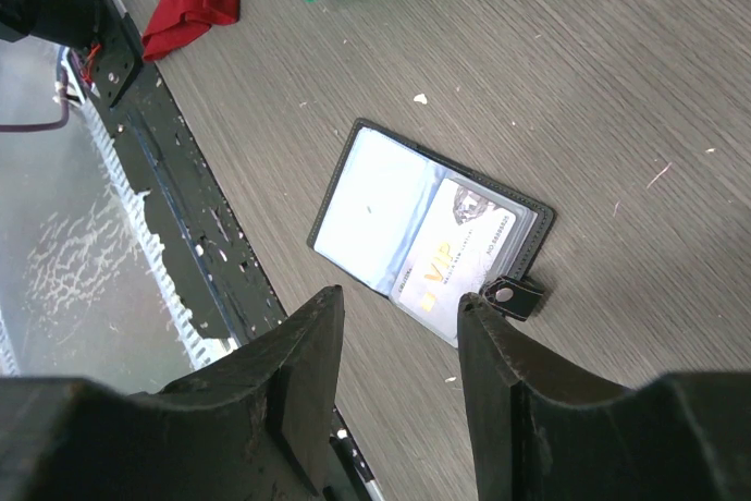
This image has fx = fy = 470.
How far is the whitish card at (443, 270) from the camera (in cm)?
29.5
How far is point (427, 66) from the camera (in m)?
0.310
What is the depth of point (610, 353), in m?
0.254
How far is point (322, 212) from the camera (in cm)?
34.7
